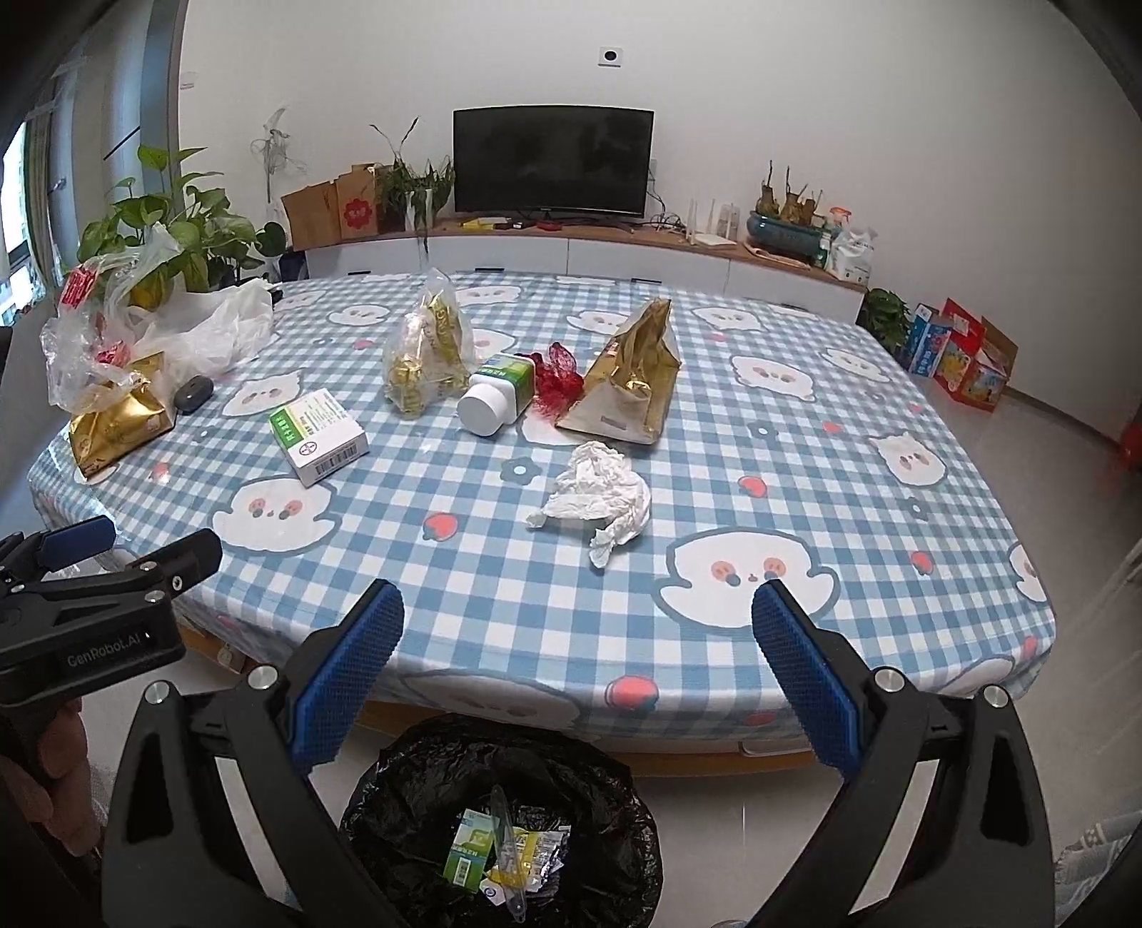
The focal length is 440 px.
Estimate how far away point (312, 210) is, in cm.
125.5
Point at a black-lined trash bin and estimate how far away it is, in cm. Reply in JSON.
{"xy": [443, 800], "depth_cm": 39.9}
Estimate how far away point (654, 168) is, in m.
1.362
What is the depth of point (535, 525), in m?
0.273
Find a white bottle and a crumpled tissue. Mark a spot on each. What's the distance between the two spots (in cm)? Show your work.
White bottle: pixel (497, 403), depth: about 32.2 cm
Crumpled tissue: pixel (600, 500), depth: about 26.7 cm
Difference in the image plane: about 10.0 cm
Depth difference = 32.2 - 26.7 = 5.5 cm
Distance = sqrt(difference in the image plane^2 + depth difference^2) = sqrt(10.0^2 + 5.5^2) = 11.4 cm
